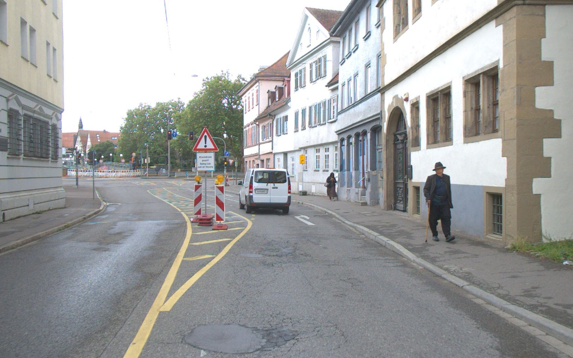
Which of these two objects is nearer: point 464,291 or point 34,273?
point 464,291

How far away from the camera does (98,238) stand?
1365 centimetres

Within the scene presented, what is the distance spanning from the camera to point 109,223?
60.3ft

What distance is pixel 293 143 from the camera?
4452 cm

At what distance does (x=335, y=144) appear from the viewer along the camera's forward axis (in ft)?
117

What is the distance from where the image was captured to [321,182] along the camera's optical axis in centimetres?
3826

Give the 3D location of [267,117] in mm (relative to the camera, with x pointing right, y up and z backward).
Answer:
(-1829, 5721, -51415)

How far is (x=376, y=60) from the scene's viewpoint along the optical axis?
23.3 m

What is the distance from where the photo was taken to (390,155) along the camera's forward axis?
20742mm

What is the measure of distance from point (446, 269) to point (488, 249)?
1.99m

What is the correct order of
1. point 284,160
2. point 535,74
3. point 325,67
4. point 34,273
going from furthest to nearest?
point 284,160 > point 325,67 > point 535,74 > point 34,273

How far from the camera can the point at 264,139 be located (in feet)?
179

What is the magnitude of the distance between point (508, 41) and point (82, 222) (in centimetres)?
1527

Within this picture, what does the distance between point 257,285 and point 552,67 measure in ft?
23.0

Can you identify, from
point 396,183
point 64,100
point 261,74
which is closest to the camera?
point 396,183

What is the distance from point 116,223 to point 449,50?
1218 centimetres

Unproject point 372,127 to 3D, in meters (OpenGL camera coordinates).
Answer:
(3.87, 2.20, -23.70)

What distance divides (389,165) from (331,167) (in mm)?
15454

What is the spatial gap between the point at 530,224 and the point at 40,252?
394 inches

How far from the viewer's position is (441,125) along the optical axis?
14526 millimetres

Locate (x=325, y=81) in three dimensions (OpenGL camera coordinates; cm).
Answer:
(272, 653, -3700)

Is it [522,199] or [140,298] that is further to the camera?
[522,199]

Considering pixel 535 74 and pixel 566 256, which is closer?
pixel 566 256
